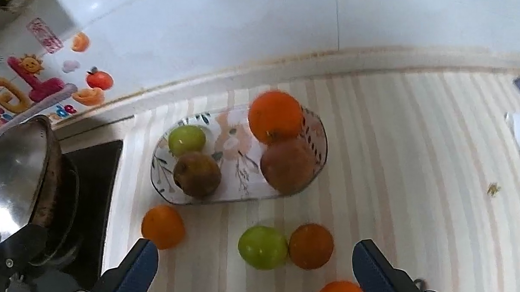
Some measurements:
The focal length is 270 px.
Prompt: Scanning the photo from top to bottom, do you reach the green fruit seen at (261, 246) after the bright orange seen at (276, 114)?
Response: Yes

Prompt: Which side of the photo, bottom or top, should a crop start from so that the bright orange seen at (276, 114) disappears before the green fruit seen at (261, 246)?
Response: Top

